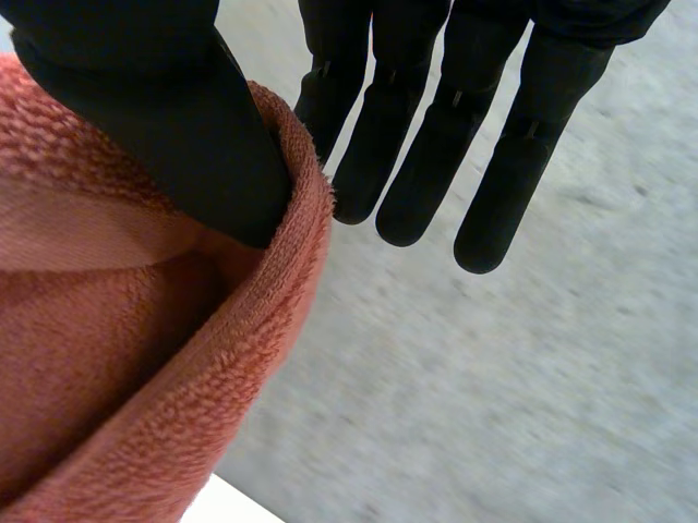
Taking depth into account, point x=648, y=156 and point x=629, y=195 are 55 mm apart.
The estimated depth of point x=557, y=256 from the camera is 546 mm.
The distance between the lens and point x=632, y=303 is 519 mm.
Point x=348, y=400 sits 605 mm from the camera.
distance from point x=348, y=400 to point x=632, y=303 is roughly 384 mm
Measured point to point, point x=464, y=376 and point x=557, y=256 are 196 mm apart.
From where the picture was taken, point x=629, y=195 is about 536 mm away.
